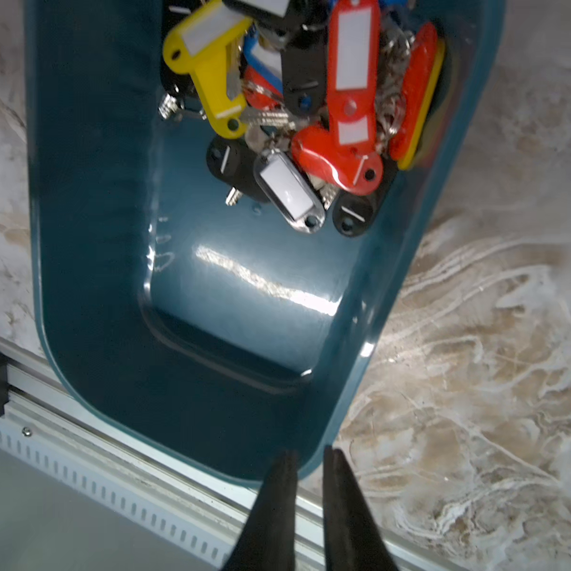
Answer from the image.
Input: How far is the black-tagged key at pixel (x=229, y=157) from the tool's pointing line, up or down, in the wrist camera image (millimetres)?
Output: Up by 67 mm
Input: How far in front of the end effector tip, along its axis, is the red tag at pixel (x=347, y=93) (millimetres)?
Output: About 102 mm
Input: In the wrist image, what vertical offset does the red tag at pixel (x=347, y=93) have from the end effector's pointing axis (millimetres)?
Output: Up by 95 mm
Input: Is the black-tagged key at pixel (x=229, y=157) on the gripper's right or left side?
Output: Left
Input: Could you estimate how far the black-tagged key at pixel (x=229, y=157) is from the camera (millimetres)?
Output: About 180 mm
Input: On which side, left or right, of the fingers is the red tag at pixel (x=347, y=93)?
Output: Right
